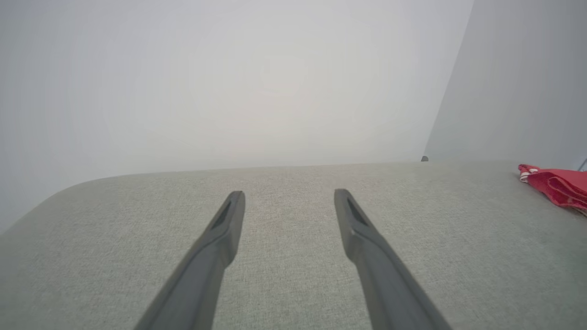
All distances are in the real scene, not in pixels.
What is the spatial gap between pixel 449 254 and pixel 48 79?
2.714ft

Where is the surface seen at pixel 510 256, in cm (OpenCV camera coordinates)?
(25.4, 11.8, 24.7)

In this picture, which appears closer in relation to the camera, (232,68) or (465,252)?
(465,252)

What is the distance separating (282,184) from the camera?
379 mm

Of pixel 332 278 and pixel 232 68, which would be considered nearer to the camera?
pixel 332 278

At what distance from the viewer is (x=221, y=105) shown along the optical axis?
57.8 cm

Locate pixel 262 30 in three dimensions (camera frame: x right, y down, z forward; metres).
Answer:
(-0.070, -0.294, 0.522)

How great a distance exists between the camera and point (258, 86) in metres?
0.574

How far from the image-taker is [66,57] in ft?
1.555

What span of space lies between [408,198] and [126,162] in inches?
26.71

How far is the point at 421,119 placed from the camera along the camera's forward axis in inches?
27.27

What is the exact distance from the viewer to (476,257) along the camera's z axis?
246 millimetres

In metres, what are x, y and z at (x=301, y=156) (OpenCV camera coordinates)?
(0.027, -0.001, 0.676)

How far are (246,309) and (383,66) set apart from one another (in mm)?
625

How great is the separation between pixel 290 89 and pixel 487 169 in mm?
470

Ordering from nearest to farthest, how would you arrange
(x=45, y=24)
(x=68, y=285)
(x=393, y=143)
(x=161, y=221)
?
(x=68, y=285)
(x=161, y=221)
(x=45, y=24)
(x=393, y=143)

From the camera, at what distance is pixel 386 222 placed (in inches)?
11.52

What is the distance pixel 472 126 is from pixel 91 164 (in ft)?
3.544

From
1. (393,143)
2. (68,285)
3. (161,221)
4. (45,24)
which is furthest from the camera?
(393,143)

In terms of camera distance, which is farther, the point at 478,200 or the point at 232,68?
the point at 232,68

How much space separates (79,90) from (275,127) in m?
0.477

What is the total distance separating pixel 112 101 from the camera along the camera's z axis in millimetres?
529

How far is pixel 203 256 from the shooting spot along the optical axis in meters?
0.069
